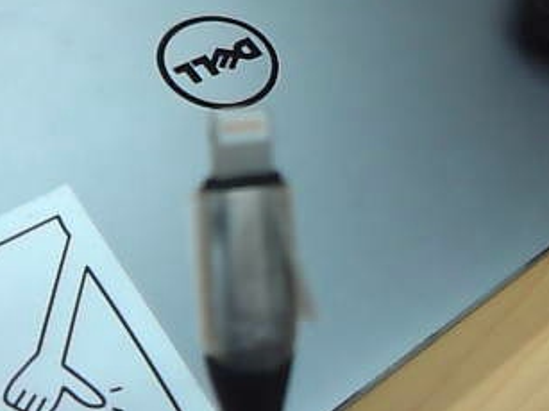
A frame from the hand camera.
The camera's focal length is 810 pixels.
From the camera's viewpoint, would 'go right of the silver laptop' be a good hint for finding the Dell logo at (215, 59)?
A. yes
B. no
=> A. yes
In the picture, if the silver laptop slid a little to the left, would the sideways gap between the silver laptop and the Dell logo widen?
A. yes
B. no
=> A. yes
